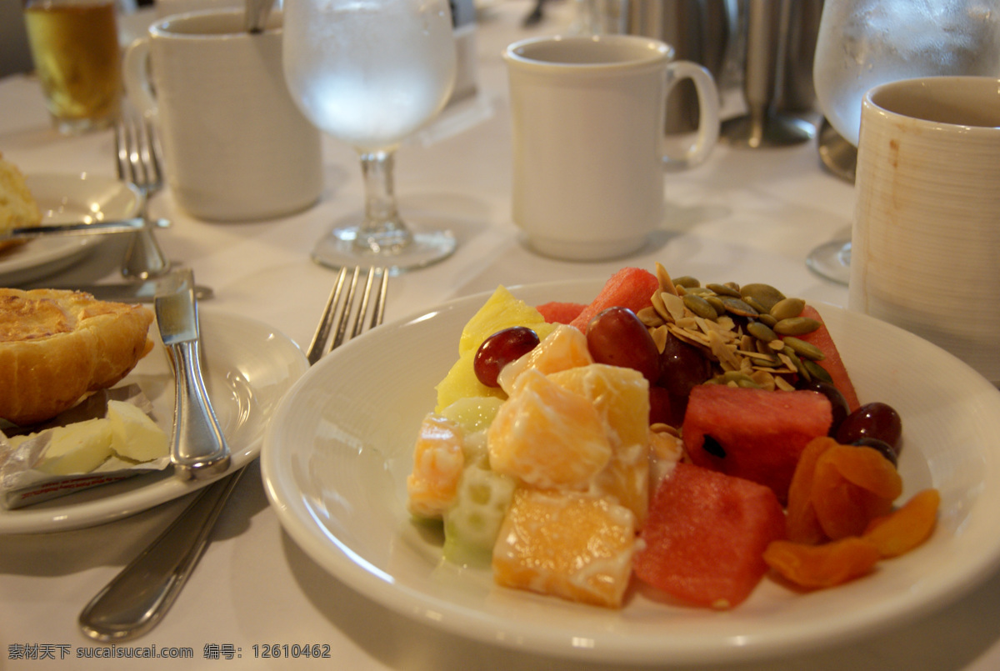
[request] Please determine how far apart the silver fork @ (202, 514) and the dried apricot @ (822, 561) are.
[reply] 7.8 inches
[request] What depth does the camera see the silver fork @ (202, 514) at?
[reply] 15.4 inches
[request] Checking: how far is the cantaloupe cube @ (619, 428) from my camera right now?
[reply] 14.0 inches
[request] I'd like to know which is nearer the camera: the dried apricot @ (822, 561) or the silver knife @ (189, 384).
[reply] the dried apricot
[request] If I'm looking through this camera, how far away is the watermelon chunk @ (707, 537)?
[reply] 13.6 inches
[request] The spot at (752, 439) — depth?
[reply] 14.7 inches
[request] Work out how far the spot at (930, 393) is from the camera's viewpoint.
[reply] 16.0 inches
[request] Please tell me the depth of the spot at (577, 257) as seen from the camera.
[reply] 24.4 inches
